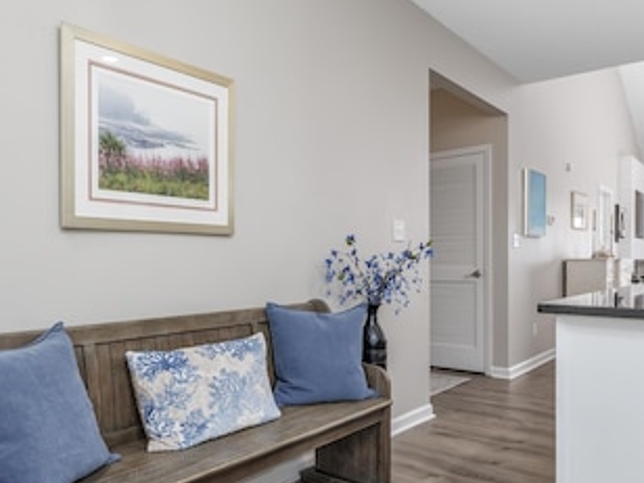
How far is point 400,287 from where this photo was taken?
349 centimetres

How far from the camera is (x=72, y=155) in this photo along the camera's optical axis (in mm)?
1825

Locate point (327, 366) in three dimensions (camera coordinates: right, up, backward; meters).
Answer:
(0.02, -0.54, -2.40)

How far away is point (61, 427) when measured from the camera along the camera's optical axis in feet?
4.73

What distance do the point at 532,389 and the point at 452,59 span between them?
101 inches

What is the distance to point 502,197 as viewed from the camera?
5.01 m

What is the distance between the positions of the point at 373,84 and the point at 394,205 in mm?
685

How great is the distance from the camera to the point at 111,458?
1631mm

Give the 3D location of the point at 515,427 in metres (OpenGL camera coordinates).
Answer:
(1.19, -1.17, -3.59)

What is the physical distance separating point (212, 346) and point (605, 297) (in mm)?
1360

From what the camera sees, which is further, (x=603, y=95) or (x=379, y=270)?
(x=603, y=95)

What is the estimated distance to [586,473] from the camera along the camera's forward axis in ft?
5.80

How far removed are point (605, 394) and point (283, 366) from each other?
3.87ft

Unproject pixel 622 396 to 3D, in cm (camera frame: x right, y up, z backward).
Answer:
(86, -46, -172)

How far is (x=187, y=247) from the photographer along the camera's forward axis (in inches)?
87.0

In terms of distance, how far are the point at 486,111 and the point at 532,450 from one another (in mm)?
2864

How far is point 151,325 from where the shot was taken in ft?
6.52

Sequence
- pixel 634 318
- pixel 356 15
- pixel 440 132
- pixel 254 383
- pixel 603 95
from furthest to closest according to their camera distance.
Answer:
pixel 603 95 > pixel 440 132 > pixel 356 15 > pixel 254 383 > pixel 634 318

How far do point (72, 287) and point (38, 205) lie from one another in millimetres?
275

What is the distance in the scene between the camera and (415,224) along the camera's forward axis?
369 centimetres

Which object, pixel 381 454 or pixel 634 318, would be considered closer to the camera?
pixel 634 318

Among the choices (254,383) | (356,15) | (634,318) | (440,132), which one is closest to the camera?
(634,318)

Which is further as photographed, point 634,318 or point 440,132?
point 440,132
